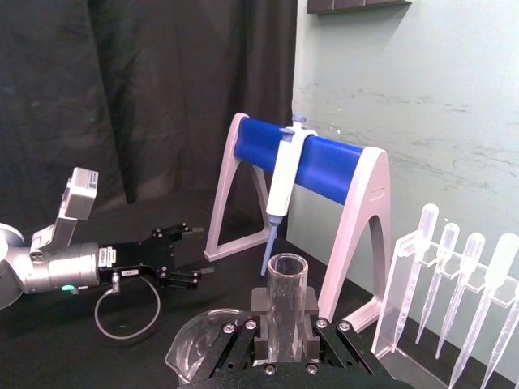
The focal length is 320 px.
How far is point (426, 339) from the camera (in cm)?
45.3
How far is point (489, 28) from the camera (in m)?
0.56
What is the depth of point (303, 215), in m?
1.07
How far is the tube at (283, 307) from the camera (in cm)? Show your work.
True span ≈ 1.6 cm
Endpoints: (268, 307), (304, 309)
Span in pixels = √((304 - 268)² + (309 - 307)²) = 36 px
Depth = focal length · true span / span in pixels = 320 · 1.6 / 36 = 14.2 cm
